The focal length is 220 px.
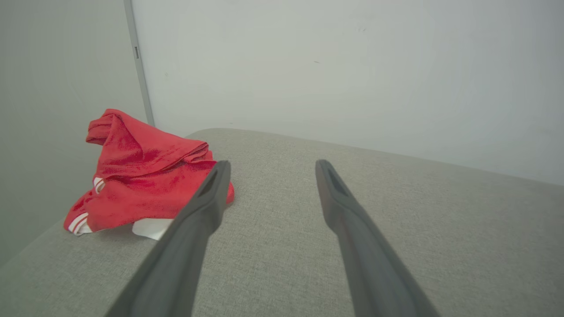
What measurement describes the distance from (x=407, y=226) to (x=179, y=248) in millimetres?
295

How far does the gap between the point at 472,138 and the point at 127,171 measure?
81.9cm

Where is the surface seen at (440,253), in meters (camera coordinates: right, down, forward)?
(0.184, 0.119, 0.239)

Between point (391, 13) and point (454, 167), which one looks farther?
point (391, 13)

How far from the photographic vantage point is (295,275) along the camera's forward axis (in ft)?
0.704

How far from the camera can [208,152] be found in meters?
0.343

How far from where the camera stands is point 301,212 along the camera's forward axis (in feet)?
0.938

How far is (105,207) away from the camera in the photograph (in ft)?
0.752

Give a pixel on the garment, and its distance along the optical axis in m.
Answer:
(145,185), 0.266 m

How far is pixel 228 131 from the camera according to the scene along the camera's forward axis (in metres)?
0.549

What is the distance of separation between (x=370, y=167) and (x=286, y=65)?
1.325 ft

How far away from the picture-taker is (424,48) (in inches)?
21.26

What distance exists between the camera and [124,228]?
25.7cm

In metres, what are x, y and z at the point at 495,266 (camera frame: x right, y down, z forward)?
(0.243, 0.131, 0.227)

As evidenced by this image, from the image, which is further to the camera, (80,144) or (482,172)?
(80,144)

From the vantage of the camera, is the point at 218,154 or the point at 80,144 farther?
the point at 80,144

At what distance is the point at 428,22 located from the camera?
0.516 m

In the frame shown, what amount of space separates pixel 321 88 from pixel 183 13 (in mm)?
481
